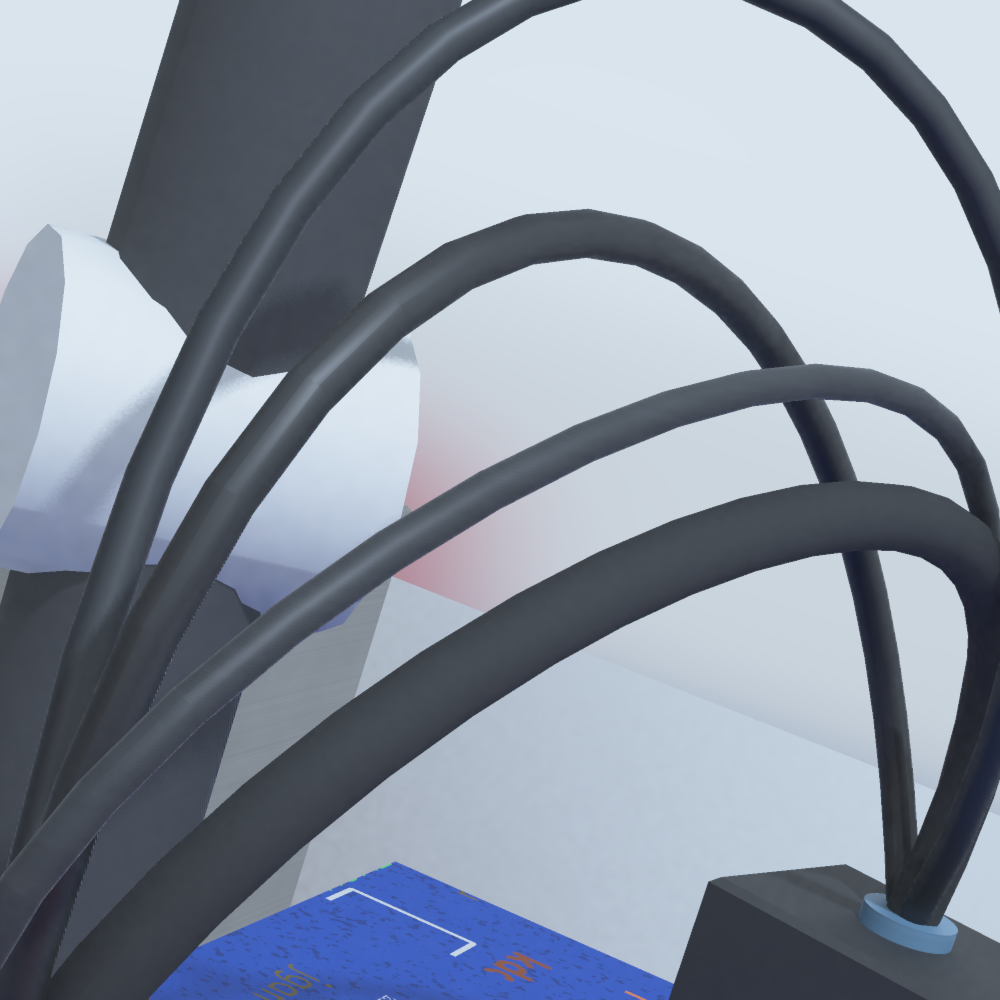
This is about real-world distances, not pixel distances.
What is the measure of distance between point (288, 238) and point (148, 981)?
0.419 feet

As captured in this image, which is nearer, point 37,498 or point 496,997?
point 37,498

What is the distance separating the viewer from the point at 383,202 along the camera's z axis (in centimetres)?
50.8

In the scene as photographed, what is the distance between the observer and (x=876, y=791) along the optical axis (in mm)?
4552

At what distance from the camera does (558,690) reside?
179.56 inches

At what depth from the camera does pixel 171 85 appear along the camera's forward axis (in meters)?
0.497

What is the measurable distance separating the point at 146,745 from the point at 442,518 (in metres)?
0.057

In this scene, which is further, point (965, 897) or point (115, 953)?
point (965, 897)

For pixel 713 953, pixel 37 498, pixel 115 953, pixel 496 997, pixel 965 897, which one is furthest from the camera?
pixel 965 897

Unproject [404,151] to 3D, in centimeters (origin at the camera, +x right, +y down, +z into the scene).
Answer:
(-2.0, -7.3, 50.7)

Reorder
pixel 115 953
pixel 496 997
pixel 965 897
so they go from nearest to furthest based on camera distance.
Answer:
pixel 115 953 < pixel 496 997 < pixel 965 897

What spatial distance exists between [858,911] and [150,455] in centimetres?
27.7

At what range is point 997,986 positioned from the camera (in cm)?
58.1

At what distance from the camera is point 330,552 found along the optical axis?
0.513m

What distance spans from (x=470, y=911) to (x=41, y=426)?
0.437 metres

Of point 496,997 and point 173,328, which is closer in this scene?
point 173,328

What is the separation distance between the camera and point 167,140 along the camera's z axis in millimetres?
497

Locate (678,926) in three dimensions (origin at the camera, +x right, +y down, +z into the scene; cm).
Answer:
(25.0, 59.6, 337.8)

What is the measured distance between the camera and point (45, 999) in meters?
0.369

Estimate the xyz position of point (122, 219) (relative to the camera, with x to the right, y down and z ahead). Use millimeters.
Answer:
(-79, -59, 508)

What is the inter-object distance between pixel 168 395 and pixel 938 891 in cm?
26.7

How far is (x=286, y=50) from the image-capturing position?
48.3 cm

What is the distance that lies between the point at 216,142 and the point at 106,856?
154 millimetres
